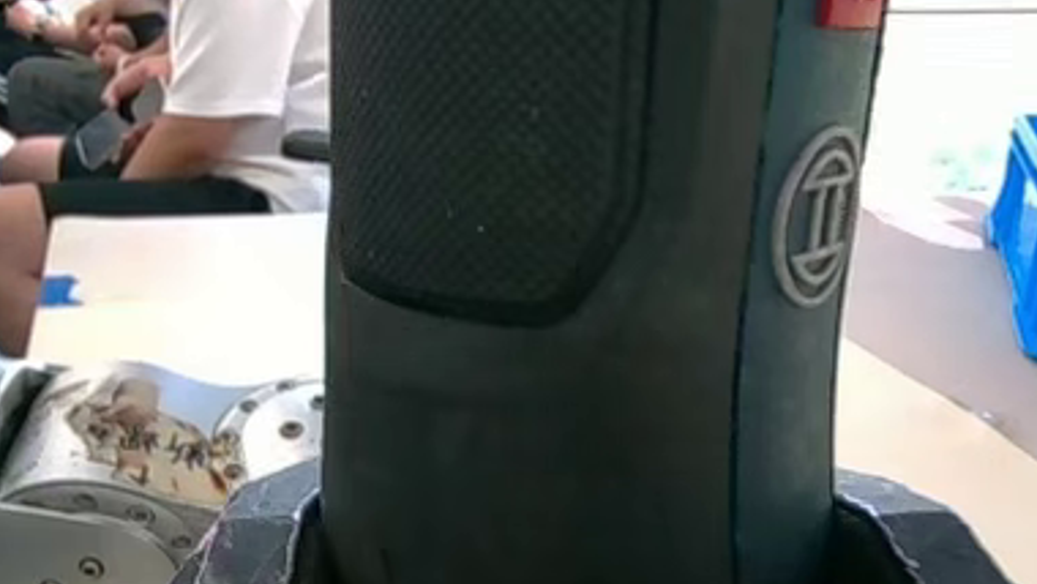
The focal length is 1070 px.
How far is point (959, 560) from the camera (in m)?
0.072
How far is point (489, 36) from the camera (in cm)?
6.0
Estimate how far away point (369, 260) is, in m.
0.069
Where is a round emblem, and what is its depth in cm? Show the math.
Position in the image: (820, 197)
Edges: (806, 307), (822, 133)
Apparent span = √((822 − 806)² + (307 − 133)²) = 175 px
Actual span ≈ 1.1 cm
Distance = focal length × actual span ÷ apparent span = 1070 × 1.1 ÷ 175 = 6.7 cm
